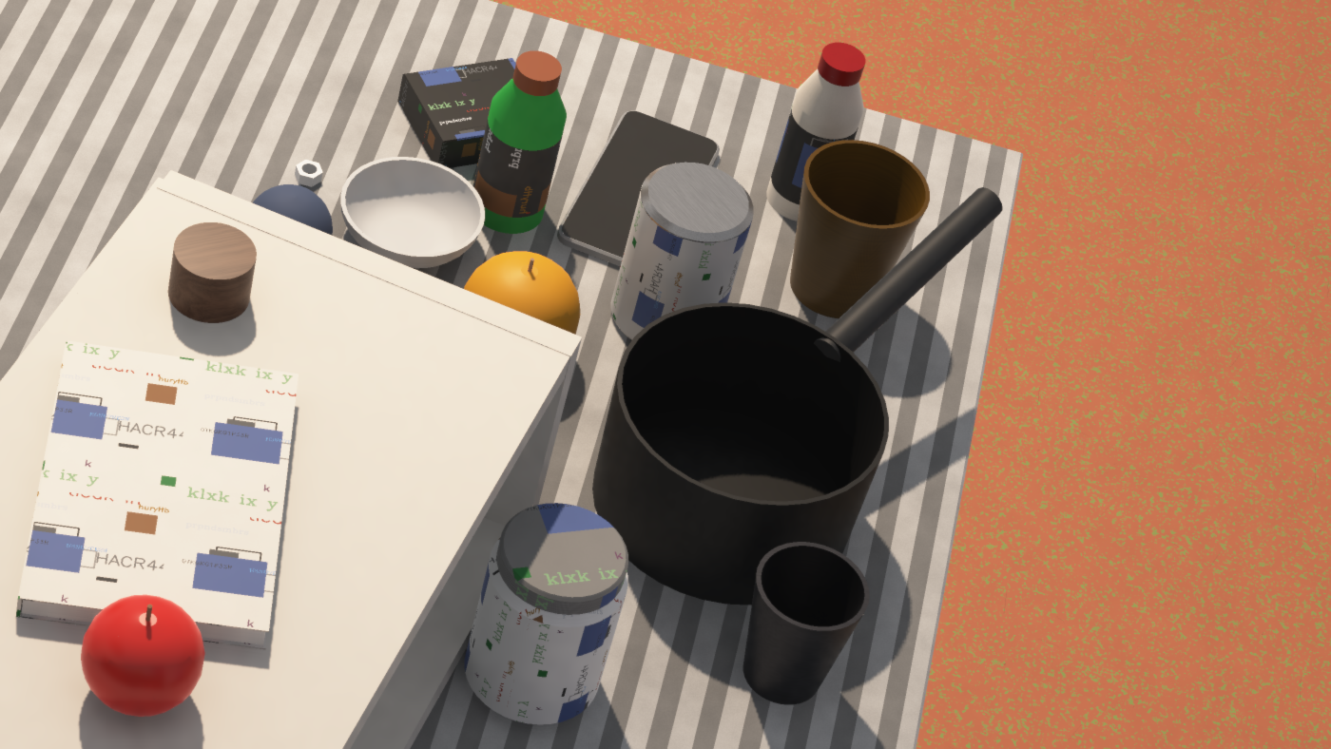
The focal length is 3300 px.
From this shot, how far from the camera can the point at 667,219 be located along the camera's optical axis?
6.853 ft

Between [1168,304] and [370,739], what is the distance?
197.5cm

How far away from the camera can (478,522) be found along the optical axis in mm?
1807

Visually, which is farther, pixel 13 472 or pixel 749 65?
pixel 749 65

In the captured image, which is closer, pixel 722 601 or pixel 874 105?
pixel 722 601

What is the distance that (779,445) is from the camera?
2119 millimetres

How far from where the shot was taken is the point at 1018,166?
237.1 cm

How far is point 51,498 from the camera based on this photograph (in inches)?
67.77

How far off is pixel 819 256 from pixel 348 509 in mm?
509

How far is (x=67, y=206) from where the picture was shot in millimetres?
2146

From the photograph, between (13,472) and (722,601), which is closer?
(13,472)

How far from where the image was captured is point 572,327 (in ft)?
6.884

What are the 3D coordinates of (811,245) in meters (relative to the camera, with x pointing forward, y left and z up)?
(2.181, -0.097, 0.085)

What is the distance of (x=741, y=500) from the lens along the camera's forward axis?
1.950 m

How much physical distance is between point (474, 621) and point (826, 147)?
0.460m

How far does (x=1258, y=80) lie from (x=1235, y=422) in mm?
608

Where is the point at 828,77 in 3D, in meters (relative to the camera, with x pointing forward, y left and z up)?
(2.204, -0.109, 0.199)
